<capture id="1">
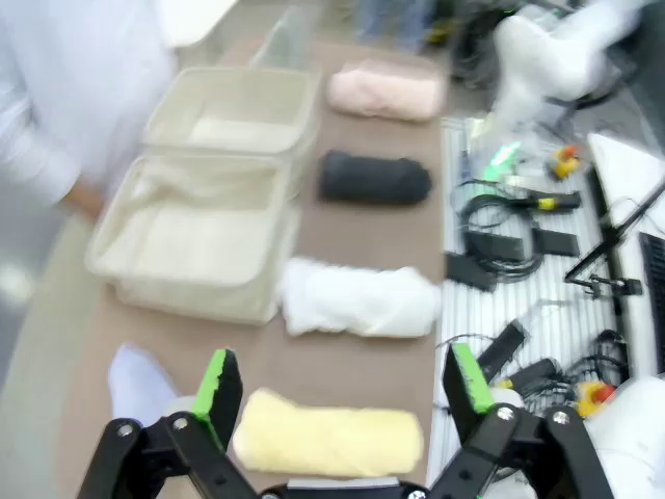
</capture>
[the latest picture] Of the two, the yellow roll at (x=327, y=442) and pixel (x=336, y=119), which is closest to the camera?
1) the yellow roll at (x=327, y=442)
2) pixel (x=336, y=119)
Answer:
1
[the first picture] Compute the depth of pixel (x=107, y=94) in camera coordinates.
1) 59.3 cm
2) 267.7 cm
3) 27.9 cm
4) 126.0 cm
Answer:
1
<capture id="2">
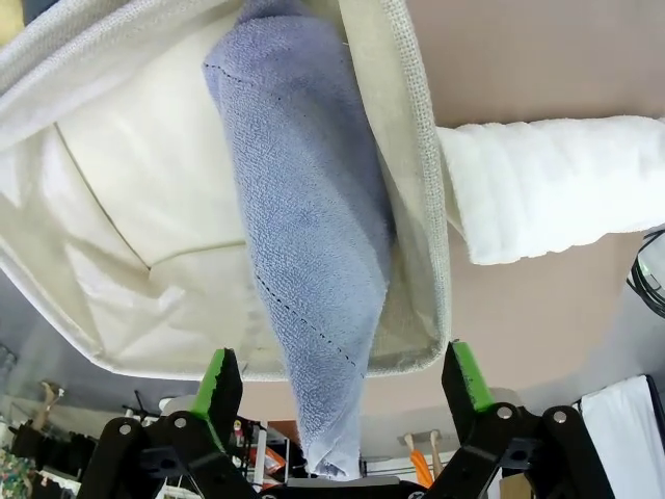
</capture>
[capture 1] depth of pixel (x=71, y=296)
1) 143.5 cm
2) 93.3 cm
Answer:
1
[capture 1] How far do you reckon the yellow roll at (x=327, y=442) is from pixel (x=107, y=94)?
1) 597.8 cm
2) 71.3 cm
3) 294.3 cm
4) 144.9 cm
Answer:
2
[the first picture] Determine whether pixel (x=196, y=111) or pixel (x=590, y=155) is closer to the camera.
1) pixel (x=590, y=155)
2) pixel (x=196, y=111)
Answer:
2
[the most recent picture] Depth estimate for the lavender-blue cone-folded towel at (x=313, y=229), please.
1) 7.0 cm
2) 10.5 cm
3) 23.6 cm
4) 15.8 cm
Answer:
4
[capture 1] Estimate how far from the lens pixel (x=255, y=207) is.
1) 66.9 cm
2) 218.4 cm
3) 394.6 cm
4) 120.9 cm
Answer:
1
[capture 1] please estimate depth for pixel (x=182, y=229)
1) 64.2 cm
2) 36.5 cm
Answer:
1
